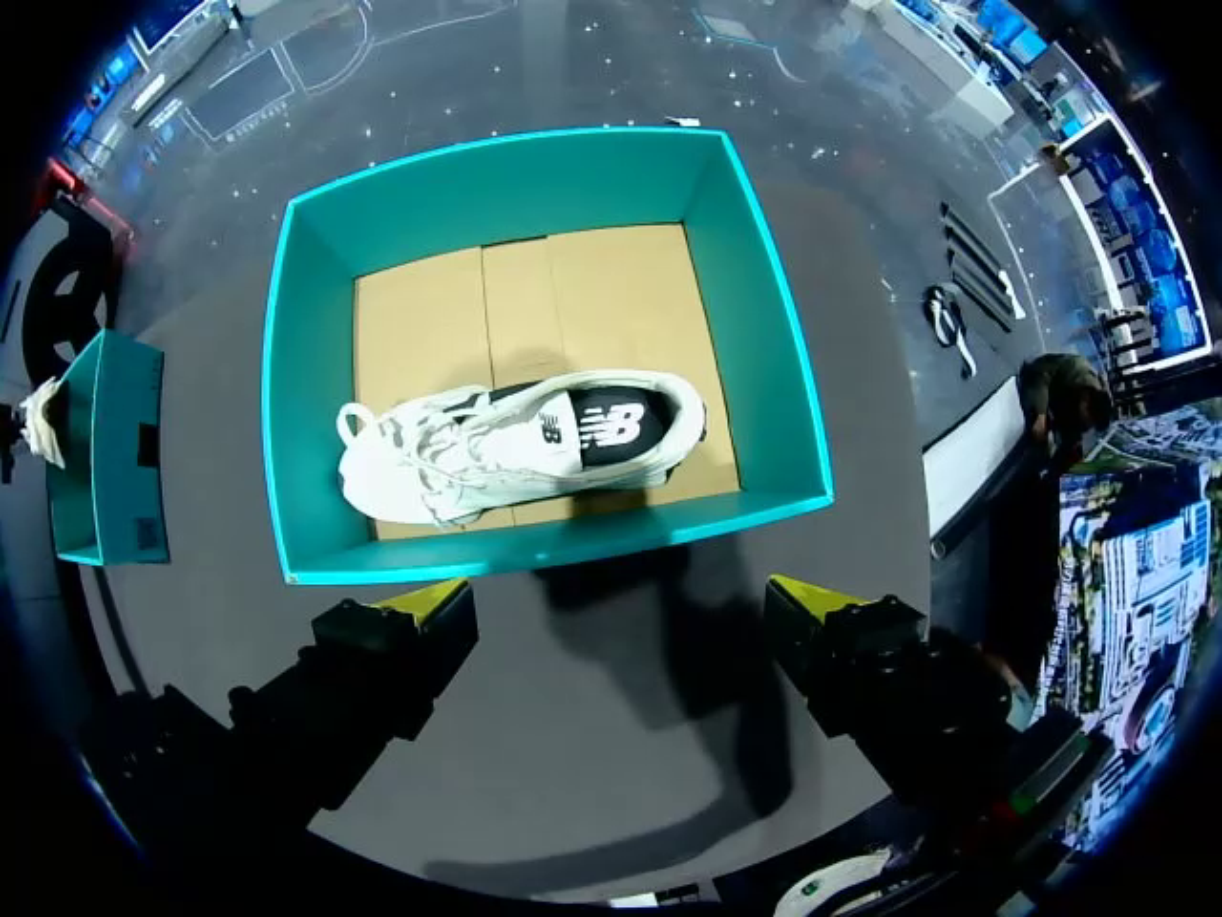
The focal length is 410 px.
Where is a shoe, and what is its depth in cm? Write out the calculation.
Pixel: (447, 457)
Edge pixels: (514, 387), (530, 499)
Size in pixels = √((530 − 514)² + (499 − 387)²) = 113 px
Actual size ≈ 7.4 cm
Depth = focal length × actual size ÷ size in pixels = 410 × 7.4 ÷ 113 = 26.8 cm
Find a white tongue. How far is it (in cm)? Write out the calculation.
Pixel: (537, 444)
Edge pixels: (523, 419), (553, 472)
Size in pixels = √((553 − 523)² + (472 − 419)²) = 61 px
Actual size ≈ 4.1 cm
Depth = focal length × actual size ÷ size in pixels = 410 × 4.1 ÷ 61 = 27.6 cm
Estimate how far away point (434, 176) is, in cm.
24.7
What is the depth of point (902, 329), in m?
1.325
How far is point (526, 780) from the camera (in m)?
0.315
